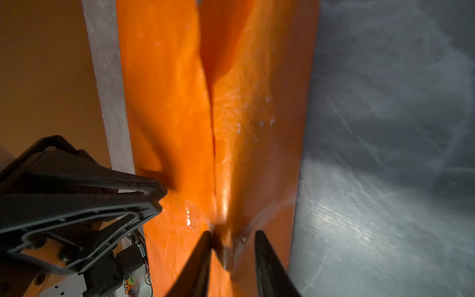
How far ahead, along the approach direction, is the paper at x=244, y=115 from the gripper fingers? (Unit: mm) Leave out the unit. 8
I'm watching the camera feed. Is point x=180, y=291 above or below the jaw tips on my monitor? below
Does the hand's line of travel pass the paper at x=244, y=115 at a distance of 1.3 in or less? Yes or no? no
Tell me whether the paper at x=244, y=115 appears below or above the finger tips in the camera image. above
